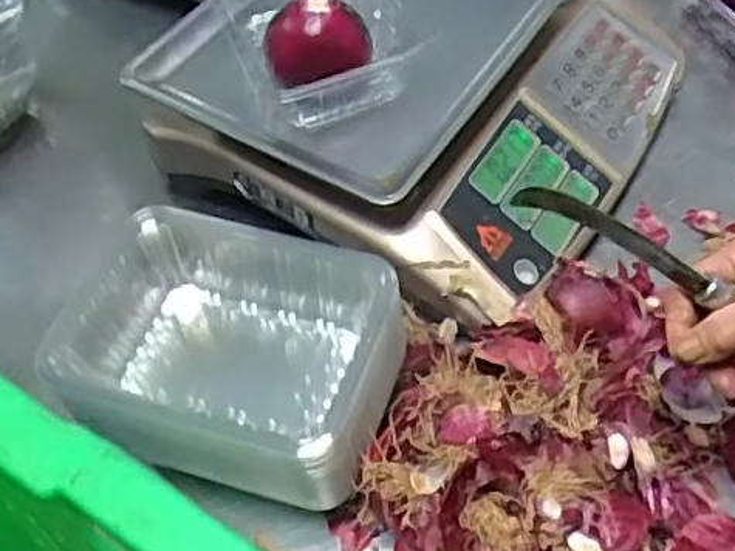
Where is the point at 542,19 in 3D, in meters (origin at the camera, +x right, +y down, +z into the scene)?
(0.141, -0.207, 0.682)

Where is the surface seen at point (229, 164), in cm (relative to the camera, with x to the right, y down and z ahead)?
(-10.1, -8.2, 65.1)

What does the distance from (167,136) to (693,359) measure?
41.8cm

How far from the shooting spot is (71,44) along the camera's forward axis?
90.5 centimetres

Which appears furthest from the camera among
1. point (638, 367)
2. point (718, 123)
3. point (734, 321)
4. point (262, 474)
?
point (718, 123)

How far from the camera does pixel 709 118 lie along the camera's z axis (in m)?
0.75

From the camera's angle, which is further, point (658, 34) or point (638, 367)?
point (658, 34)

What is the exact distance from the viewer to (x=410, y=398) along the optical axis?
1.774ft

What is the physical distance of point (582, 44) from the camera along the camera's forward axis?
700 millimetres

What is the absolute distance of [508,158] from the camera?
2.106 feet

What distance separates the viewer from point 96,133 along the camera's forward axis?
75.4cm

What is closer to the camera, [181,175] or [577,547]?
[577,547]

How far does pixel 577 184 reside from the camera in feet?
2.15

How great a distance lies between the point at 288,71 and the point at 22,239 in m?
0.29

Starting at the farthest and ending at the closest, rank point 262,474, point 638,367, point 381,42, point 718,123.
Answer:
1. point 718,123
2. point 381,42
3. point 638,367
4. point 262,474

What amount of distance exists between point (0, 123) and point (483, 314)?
0.44m

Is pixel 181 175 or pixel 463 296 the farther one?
pixel 181 175

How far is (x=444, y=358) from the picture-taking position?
22.93 inches

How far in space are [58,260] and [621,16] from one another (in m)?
0.54

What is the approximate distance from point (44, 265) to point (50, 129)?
4.89 inches

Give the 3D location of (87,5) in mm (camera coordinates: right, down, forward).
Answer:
(-272, -265, 862)

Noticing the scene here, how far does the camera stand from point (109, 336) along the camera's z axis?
554 millimetres

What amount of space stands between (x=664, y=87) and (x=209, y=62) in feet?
1.26
